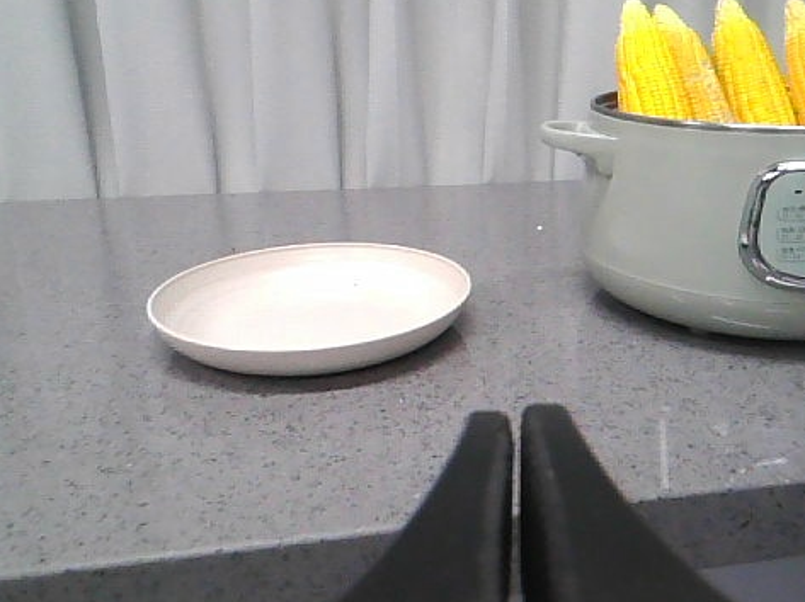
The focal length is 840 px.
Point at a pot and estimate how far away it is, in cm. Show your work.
Location: (756, 230)
Edges: (754, 126), (757, 335)
Span in the image = √((757 − 754)² + (335 − 126)²) = 209 px
Real span ≈ 11.9 cm
Distance = focal length × real span ÷ span in the image = 840 × 11.9 ÷ 209 = 47.8 cm
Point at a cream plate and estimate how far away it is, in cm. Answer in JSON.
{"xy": [305, 306], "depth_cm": 55.6}
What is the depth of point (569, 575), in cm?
7.7
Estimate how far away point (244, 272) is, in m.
0.59
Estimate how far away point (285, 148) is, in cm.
91.1
